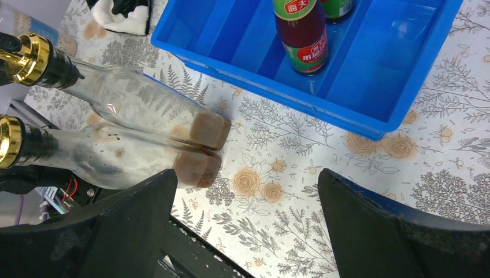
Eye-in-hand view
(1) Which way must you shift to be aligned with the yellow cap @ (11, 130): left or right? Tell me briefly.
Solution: My answer: left.
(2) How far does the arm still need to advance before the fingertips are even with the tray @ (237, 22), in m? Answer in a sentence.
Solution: I'd say 0.299 m.
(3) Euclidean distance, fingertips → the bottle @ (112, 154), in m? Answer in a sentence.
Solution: The fingertips are 0.131 m from the bottle @ (112, 154).
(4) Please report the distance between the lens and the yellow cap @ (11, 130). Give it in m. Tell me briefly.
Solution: Around 0.155 m.
